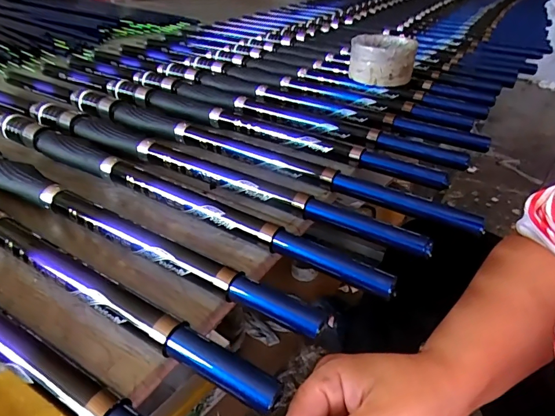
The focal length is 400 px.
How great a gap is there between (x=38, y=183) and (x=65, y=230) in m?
0.048

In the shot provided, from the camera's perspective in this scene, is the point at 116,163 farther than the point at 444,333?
Yes

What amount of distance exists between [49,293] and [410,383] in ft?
0.733

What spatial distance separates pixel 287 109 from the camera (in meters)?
0.466

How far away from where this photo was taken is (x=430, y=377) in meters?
0.231

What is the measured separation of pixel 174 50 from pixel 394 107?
16.35 inches

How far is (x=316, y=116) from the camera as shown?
45.6cm

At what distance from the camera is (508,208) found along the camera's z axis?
65.69 inches

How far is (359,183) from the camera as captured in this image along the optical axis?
1.070 feet

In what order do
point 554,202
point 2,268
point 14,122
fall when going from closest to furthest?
point 2,268 → point 554,202 → point 14,122

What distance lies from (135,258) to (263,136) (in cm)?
19.8

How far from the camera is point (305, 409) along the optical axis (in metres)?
0.221

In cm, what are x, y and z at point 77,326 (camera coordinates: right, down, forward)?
(-11.4, 6.8, 22.6)

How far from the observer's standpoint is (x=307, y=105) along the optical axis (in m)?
0.474

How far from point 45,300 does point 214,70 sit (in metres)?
0.419

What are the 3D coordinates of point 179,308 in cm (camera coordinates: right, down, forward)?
(-5.9, 6.0, 23.6)

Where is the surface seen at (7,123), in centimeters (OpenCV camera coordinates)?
(-27.9, -8.7, 40.9)

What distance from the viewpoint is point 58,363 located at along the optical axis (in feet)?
0.621

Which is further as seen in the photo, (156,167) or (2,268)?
(156,167)

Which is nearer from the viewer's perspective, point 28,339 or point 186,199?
point 28,339

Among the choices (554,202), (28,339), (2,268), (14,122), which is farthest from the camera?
(14,122)

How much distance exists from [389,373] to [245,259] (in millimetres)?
113

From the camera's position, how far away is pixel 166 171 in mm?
362
